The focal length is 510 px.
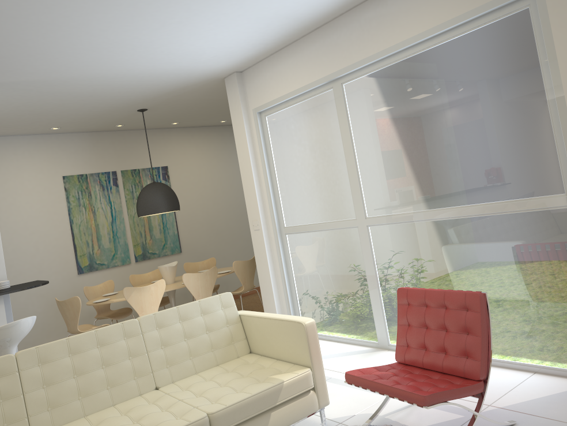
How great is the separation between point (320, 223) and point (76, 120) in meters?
3.97

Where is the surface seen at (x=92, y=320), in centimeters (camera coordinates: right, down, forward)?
(-289, 162, 781)

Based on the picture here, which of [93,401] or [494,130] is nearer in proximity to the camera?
[93,401]

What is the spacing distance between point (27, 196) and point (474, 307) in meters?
6.54

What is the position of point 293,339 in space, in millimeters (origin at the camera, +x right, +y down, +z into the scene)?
(69, 865, 3552)

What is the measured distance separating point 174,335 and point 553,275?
271 cm

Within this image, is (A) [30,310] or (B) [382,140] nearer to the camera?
(B) [382,140]

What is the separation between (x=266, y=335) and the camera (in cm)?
380

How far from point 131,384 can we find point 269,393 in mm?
958

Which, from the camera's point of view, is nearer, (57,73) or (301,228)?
(57,73)

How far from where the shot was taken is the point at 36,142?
24.7ft

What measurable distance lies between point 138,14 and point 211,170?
5.43 m

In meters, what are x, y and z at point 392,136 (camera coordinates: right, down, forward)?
(0.97, -0.68, 4.53)

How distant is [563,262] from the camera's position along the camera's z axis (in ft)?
11.6

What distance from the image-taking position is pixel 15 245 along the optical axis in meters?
7.25

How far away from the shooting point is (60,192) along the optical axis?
7.67m

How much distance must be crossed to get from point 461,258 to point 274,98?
2698 mm

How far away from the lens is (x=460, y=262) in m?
4.19

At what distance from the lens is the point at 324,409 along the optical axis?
3.52 meters

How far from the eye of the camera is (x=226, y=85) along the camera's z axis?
6.19 m

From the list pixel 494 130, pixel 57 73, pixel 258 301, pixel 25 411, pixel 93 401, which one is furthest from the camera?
pixel 258 301

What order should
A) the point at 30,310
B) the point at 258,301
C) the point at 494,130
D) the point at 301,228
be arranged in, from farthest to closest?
1. the point at 258,301
2. the point at 30,310
3. the point at 301,228
4. the point at 494,130

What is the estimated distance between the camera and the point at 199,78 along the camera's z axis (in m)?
6.06
